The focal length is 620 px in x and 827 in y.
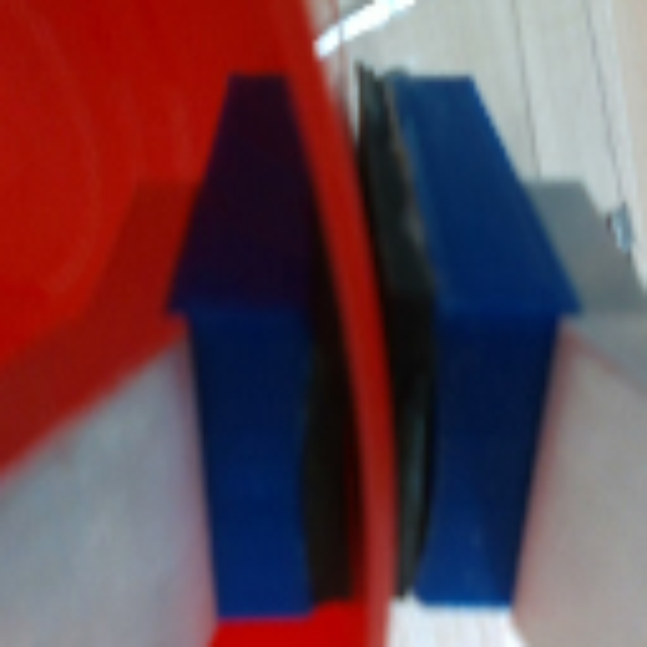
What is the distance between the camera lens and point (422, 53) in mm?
237

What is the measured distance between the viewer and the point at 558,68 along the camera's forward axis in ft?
0.81

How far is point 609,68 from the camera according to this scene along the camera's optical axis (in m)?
0.25

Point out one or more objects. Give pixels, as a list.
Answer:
- bowl (128, 229)

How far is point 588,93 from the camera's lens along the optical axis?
0.25 m

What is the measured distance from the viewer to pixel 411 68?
0.24m

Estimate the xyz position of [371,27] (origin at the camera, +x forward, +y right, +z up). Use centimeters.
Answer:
(23.2, 1.7, 8.2)

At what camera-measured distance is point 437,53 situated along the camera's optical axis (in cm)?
23.8

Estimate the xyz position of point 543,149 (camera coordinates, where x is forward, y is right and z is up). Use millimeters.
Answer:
(251, 88, 52)

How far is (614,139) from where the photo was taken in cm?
25.9

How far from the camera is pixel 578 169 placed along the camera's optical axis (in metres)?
0.26
